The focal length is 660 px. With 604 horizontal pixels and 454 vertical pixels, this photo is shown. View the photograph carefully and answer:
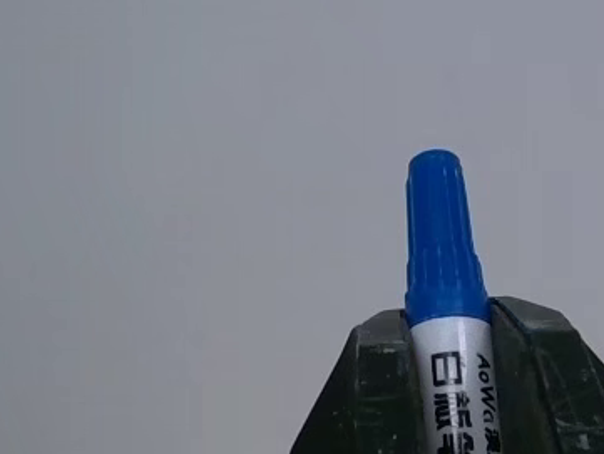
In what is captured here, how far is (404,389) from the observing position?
7.0 centimetres

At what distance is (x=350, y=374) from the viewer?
75 millimetres

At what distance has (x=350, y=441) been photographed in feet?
0.21

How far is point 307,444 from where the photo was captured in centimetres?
6.8

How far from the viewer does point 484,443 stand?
80mm

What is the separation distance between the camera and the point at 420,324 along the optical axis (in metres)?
0.09

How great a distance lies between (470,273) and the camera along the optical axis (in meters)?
0.10

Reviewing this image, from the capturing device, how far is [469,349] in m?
0.09

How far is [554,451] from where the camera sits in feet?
0.20
